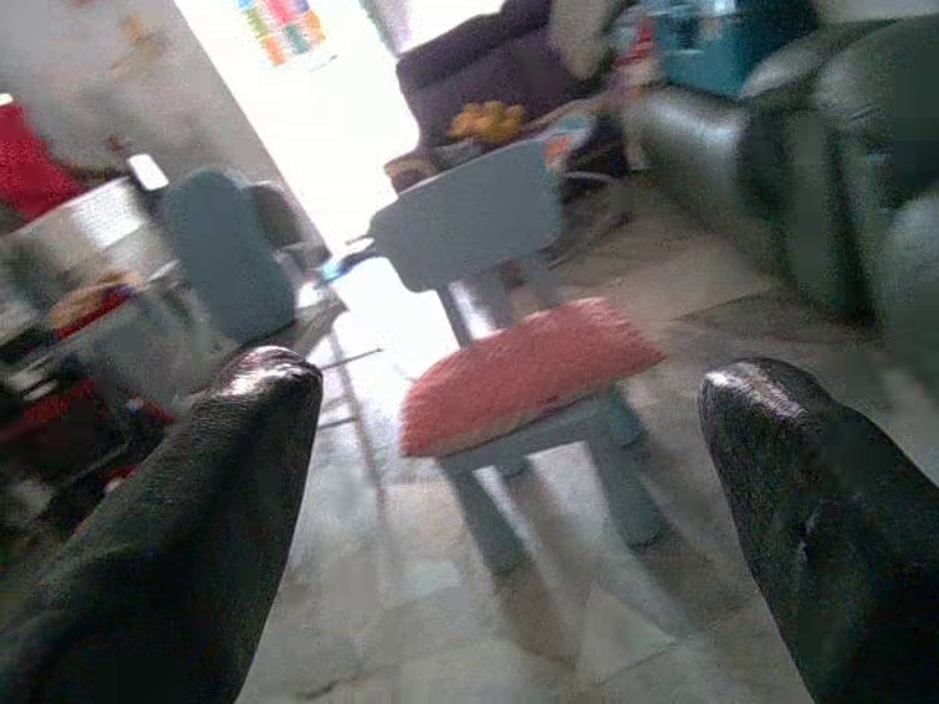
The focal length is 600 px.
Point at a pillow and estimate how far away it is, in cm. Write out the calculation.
Position in the image: (565, 352)
Opposite edges: (402, 428), (630, 323)
Span in the image = sqrt((630 - 402)^2 + (428 - 323)^2) = 251 px
Real span: about 39.9 cm
Distance = focal length * real span / span in the image = 600 * 39.9 / 251 = 95.4 cm
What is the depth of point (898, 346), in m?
0.877
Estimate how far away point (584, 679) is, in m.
0.863
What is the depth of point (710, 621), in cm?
85.2
